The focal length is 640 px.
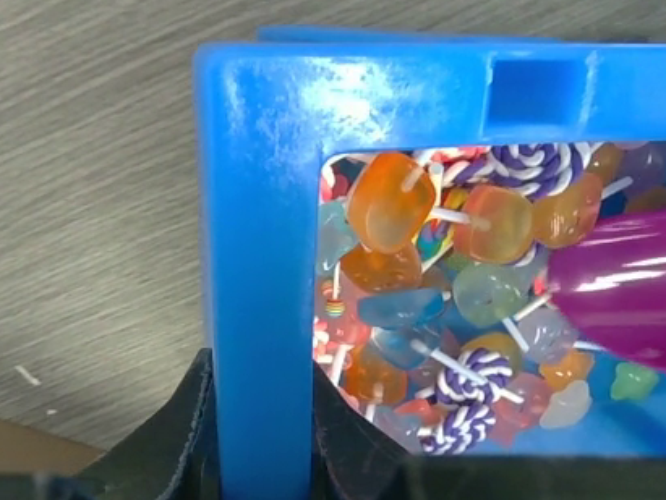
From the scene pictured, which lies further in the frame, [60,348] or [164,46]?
[60,348]

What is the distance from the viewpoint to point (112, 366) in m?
0.240

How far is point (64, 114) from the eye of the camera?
213mm

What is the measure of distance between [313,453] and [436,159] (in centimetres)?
11.9

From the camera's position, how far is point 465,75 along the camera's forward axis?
83mm

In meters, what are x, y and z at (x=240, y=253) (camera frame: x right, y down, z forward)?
(-0.012, 0.000, 0.081)

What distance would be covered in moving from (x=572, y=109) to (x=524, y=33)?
151mm

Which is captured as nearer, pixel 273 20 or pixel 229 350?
pixel 229 350

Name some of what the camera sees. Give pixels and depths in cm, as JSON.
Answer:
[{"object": "blue bin", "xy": [405, 65], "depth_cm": 7.9}]

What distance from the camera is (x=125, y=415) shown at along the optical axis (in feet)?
0.807

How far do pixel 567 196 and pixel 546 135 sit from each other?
0.413 feet

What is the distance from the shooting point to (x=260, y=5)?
21.4cm

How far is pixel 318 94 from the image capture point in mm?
77

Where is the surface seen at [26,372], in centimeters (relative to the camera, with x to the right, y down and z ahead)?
(-11.9, 4.8, 23.6)

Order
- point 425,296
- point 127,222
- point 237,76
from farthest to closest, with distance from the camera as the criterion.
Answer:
1. point 127,222
2. point 425,296
3. point 237,76

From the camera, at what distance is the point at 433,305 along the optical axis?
20.8 cm

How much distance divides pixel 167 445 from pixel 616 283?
0.174 meters

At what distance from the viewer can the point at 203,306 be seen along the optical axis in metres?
0.238
